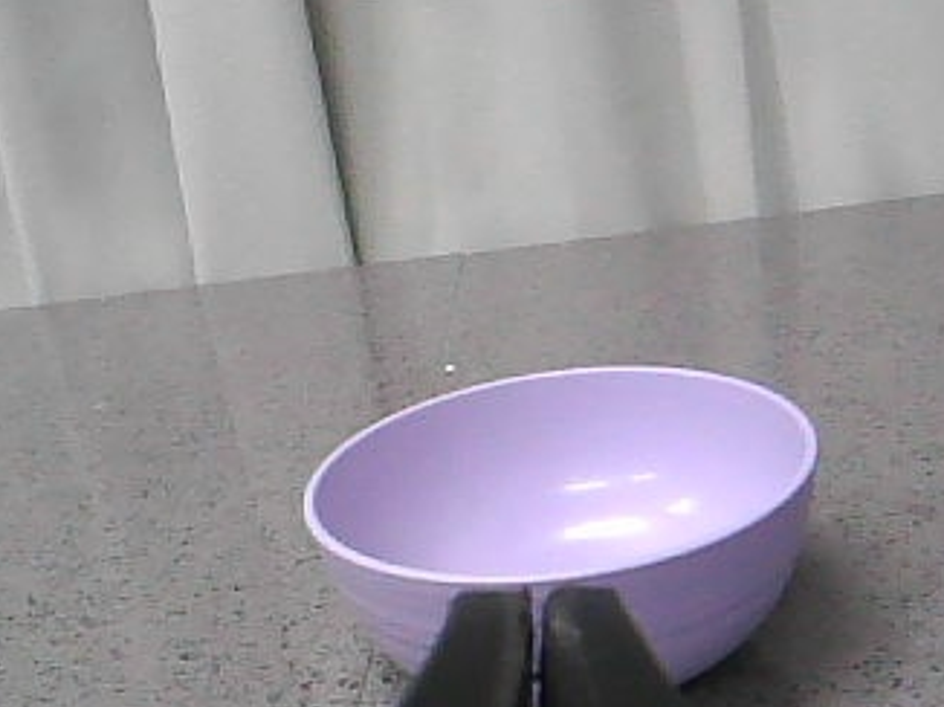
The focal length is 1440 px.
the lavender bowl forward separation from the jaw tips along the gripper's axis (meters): 0.27
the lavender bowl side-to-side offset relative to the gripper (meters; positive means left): -0.04
